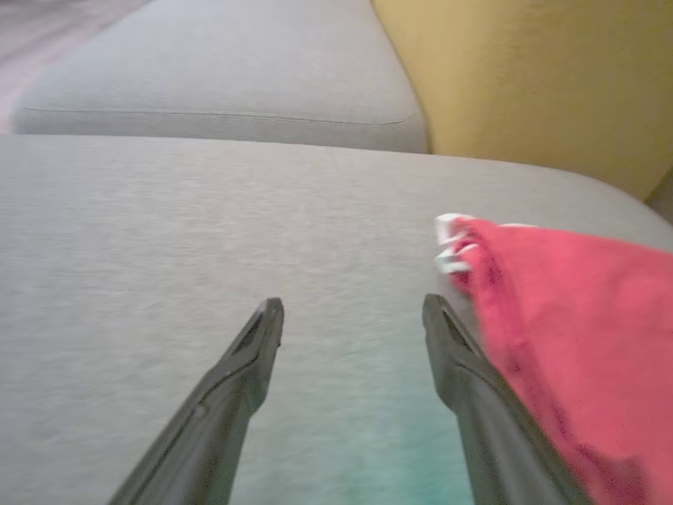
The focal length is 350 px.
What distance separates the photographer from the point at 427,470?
4.83 inches

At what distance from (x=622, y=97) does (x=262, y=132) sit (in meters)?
0.406

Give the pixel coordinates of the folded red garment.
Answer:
(598,337)

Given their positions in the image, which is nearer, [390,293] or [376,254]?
[390,293]

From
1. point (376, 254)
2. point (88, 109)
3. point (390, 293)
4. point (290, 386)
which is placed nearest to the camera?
point (290, 386)

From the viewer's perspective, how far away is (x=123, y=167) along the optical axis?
26.3 cm

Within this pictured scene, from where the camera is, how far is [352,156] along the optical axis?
315 millimetres

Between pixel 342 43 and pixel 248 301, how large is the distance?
0.633 meters

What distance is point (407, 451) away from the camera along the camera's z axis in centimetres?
12.7

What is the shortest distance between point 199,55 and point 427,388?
55.4 cm

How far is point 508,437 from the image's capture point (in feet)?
0.201

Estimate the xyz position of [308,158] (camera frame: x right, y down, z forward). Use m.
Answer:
(-0.023, -0.080, 0.303)

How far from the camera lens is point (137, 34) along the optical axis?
0.584 metres

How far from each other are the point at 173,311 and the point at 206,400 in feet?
0.345

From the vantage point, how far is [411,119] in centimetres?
49.7

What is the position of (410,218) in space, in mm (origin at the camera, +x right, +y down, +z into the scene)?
(51, -23, 242)

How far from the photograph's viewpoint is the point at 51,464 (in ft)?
0.373

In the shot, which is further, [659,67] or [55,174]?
[659,67]
